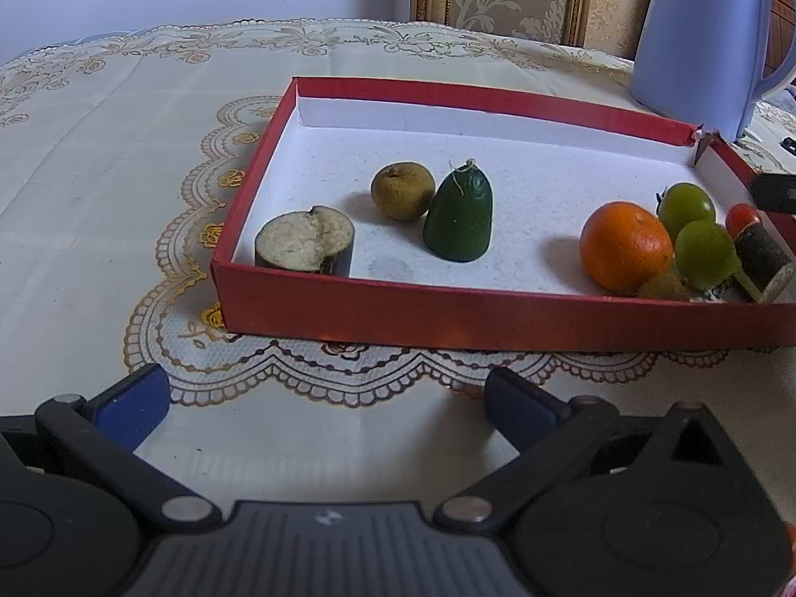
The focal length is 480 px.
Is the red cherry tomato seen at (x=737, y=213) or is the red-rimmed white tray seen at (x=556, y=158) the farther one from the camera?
red-rimmed white tray

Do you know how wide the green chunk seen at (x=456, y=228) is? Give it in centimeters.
2.6

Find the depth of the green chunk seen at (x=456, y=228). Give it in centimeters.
19.0

